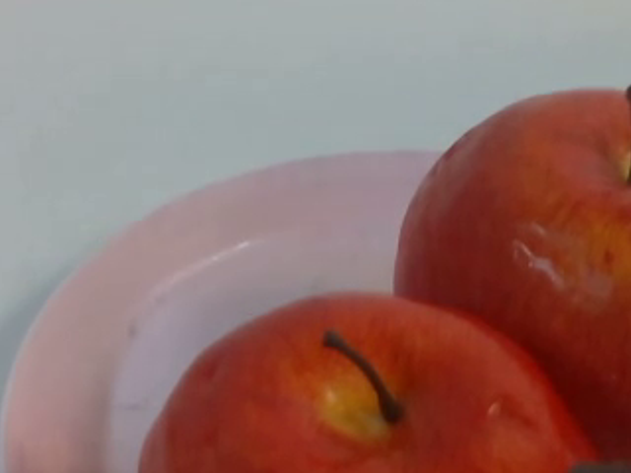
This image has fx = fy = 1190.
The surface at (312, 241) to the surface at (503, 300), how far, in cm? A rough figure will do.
11

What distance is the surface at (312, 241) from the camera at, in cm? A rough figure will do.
32

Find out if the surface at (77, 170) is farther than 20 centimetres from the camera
Yes

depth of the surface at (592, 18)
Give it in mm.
423

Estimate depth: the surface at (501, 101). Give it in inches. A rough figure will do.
15

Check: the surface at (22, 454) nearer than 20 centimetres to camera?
No

